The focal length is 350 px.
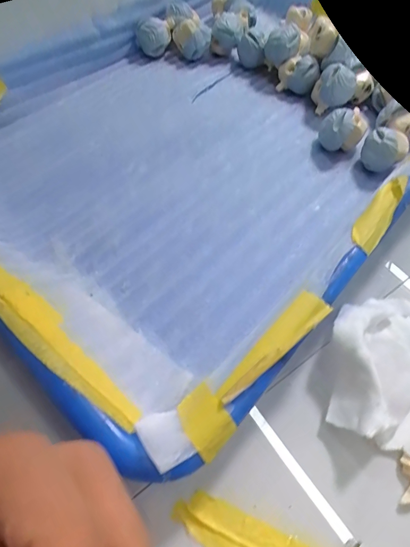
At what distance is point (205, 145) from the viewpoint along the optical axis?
0.724ft

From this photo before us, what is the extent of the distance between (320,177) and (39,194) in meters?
0.165

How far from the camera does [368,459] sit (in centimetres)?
14.2

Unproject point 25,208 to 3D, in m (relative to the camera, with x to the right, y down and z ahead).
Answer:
(-0.100, -0.036, 0.196)

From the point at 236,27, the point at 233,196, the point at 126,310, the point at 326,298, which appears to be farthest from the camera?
the point at 236,27

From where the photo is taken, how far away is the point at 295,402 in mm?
152

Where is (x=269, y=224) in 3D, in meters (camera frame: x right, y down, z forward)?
(0.036, -0.027, 0.195)

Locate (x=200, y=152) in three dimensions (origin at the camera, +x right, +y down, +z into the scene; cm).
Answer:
(-0.3, -7.5, 21.7)

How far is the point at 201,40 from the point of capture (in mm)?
255

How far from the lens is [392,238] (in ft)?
0.642

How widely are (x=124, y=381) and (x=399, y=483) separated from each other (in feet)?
0.378

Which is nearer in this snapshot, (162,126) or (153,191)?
(153,191)

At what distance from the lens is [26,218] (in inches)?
7.60

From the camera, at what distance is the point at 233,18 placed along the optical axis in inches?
10.30

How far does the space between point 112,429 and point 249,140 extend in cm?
18.3

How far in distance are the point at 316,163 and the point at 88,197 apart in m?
0.139

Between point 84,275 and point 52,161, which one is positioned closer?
point 84,275

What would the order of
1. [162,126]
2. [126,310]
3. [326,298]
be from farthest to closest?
[162,126] → [126,310] → [326,298]

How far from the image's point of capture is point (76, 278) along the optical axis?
0.569 ft

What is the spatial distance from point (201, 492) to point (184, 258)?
0.338 ft

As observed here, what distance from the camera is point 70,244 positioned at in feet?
0.605

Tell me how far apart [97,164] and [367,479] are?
0.678 feet

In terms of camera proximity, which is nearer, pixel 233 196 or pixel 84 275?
pixel 84 275
